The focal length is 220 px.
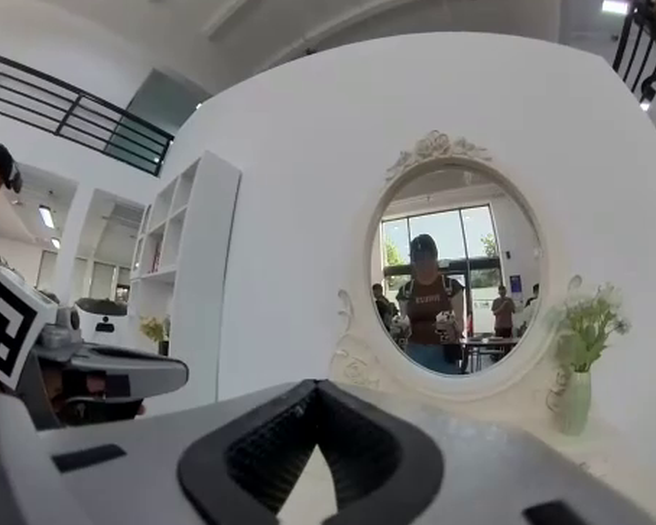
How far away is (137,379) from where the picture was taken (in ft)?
0.394

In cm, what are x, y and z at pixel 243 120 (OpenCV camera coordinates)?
(-60.4, -104.5, 138.1)

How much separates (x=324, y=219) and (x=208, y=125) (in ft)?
6.798

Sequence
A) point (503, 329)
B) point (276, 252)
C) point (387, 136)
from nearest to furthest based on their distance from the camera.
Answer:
point (503, 329), point (387, 136), point (276, 252)

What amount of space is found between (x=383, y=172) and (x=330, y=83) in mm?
735

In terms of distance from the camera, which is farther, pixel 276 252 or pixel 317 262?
pixel 276 252

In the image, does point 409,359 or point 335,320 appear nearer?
point 409,359

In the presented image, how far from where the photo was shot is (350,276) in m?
0.622

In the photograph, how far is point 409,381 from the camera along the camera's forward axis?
470mm

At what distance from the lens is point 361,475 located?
64 mm

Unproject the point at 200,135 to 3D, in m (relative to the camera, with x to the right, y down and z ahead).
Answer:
(-1.334, -1.369, 1.925)

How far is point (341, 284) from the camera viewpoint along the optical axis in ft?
2.074

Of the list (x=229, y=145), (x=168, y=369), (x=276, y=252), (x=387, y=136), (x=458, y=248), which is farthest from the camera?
(x=229, y=145)

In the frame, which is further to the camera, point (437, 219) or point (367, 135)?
point (367, 135)

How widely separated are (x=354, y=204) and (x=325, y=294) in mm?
309

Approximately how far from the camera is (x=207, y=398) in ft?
2.721

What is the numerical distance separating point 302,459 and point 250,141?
4.932 feet

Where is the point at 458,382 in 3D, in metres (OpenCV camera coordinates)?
(0.302, 0.269, 0.418)

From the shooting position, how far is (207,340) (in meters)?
0.888

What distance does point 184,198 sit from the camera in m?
1.092

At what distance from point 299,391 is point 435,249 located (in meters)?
0.576

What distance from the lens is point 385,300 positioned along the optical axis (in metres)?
0.598

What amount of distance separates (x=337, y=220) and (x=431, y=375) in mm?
537
